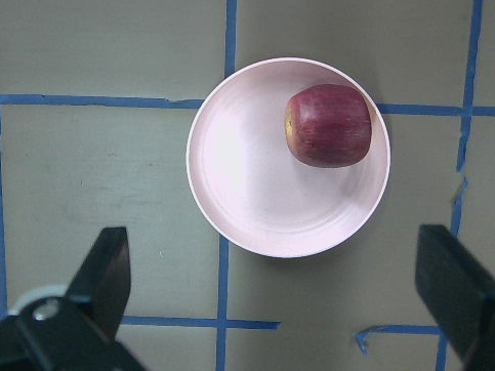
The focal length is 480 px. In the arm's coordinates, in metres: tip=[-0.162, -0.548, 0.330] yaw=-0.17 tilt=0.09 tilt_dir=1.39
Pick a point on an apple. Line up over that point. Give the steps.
Apple: at (327, 117)
Spot straight below the gripper: (255, 125)
Error right in the image ≈ 0.059 m
Error up in the image ≈ 0.014 m
Image right, in the arm's axes = (cos(yaw), sin(yaw)) = (cos(-0.17), sin(-0.17)) = (0.986, -0.169)
Image up, in the arm's axes = (-sin(yaw), cos(yaw)) = (0.169, 0.986)
Move = error right × image right + error up × image up = 0.059 × (0.986, -0.169) + 0.014 × (0.169, 0.986) = (0.061, 0.004) m
New position = tip + move = (-0.162, -0.548) + (0.061, 0.004) = (-0.101, -0.544) m
Distance to move = √(0.061² + 0.004²) = 0.061 m
Already lined up (within 0.02 m)? 0.061 ≥ 0.02, so no
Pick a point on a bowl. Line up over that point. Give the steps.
Bowl: at (282, 207)
Spot straight below the gripper: (255, 125)
Error right in the image ≈ 0.027 m
Error up in the image ≈ -0.086 m
Image right, in the arm's axes = (cos(yaw), sin(yaw)) = (cos(-0.17), sin(-0.17)) = (0.986, -0.169)
Image up, in the arm's axes = (-sin(yaw), cos(yaw)) = (0.169, 0.986)
Move = error right × image right + error up × image up = 0.027 × (0.986, -0.169) + (-0.086) × (0.169, 0.986) = (0.012, -0.089) m
New position = tip + move = (-0.162, -0.548) + (0.012, -0.089) = (-0.150, -0.637) m
Distance to move = √(0.012² + (-0.089)²) = 0.090 m
Already lined up (within 0.02 m)? 0.090 ≥ 0.02, so no
